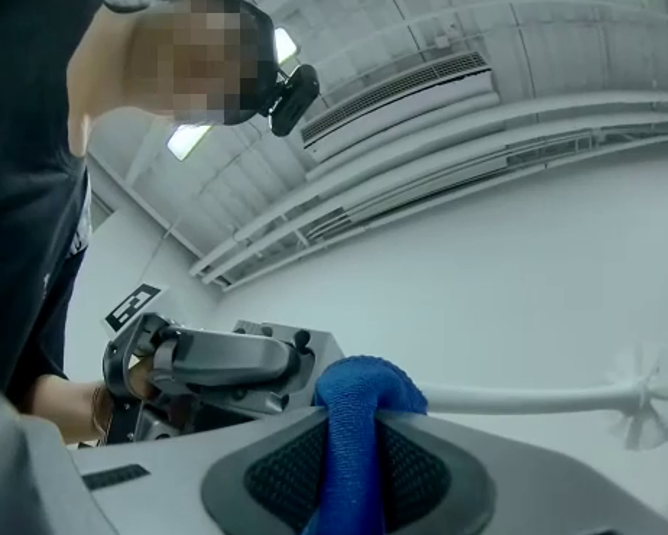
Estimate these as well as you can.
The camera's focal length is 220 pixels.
1. Which is at less depth: the spot at (284, 162) or the spot at (529, 226)?
spot at (529, 226)
2. Which is at less depth: the spot at (401, 197) or the spot at (203, 460)?
spot at (203, 460)
3. Which is at less depth: the spot at (417, 265) or the spot at (242, 245)?
spot at (417, 265)
4. Guess how far the spot at (344, 333) is from the lens. (in m) Round it.
1.2
